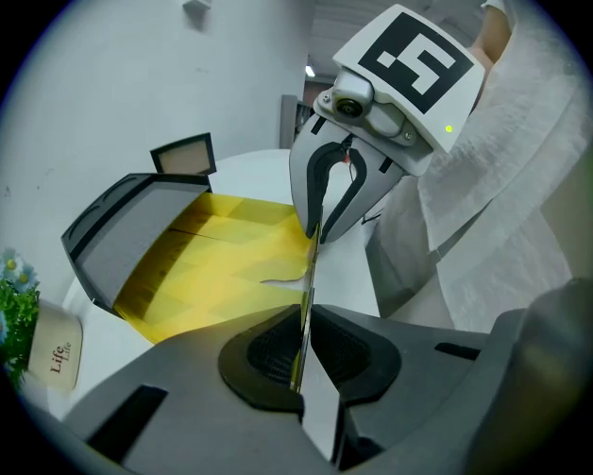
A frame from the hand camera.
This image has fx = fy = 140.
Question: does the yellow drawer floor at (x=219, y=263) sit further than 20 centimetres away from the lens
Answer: Nope

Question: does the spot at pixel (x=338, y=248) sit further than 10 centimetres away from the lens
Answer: Yep

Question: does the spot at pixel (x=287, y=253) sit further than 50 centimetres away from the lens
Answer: Nope

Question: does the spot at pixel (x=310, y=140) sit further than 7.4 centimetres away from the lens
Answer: Yep

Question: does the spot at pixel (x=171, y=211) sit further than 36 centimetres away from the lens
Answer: Nope

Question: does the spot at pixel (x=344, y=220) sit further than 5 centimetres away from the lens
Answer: Yep

